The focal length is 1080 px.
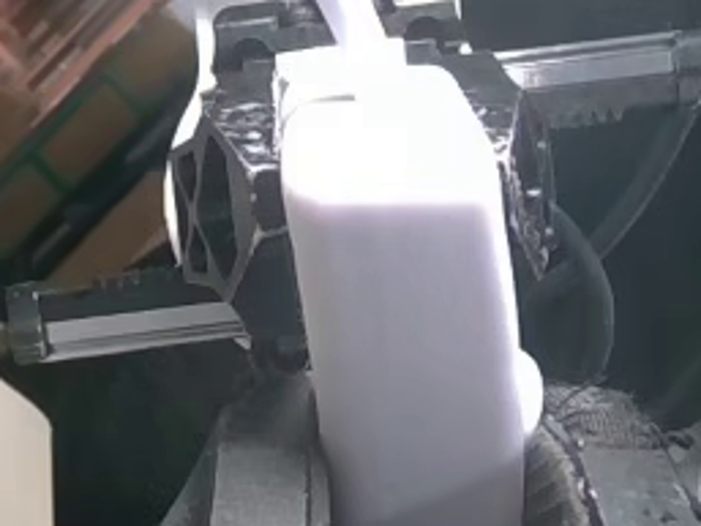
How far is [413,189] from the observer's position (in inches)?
2.98

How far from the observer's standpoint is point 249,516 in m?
0.07

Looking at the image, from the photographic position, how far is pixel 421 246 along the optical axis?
0.08m

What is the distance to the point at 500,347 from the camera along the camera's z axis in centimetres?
7.9

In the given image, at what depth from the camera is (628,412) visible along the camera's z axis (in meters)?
0.08

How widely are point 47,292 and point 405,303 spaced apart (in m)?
0.12

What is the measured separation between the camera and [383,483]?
0.265 feet

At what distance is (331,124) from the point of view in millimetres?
84

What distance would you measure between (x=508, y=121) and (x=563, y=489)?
1.77 inches

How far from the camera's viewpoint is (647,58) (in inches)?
7.34

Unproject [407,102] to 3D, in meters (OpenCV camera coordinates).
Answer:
(0.005, -0.013, 0.087)

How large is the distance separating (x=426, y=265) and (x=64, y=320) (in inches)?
4.80

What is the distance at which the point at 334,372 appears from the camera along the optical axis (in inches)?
3.08

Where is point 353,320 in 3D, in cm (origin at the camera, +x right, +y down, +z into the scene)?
(0.0, 0.4, 7.7)

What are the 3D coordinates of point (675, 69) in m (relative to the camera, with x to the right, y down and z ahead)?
(0.055, -0.033, 0.185)
